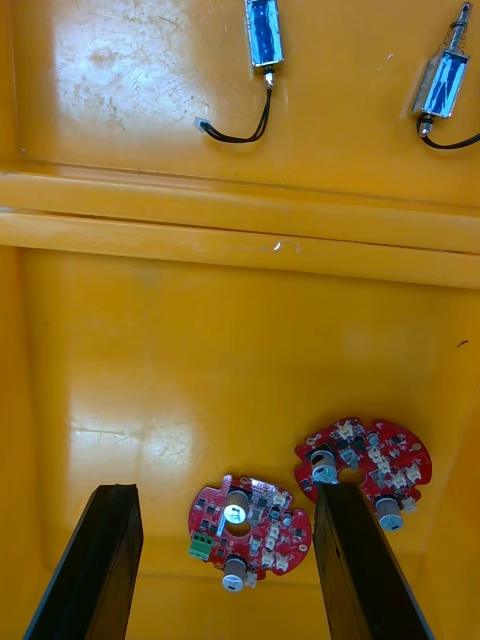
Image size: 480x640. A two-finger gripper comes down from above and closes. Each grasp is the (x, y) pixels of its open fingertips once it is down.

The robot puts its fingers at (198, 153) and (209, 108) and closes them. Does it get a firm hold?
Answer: Yes

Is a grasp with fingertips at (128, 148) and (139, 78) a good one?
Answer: No

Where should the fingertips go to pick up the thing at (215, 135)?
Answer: [[228, 165], [234, 108]]

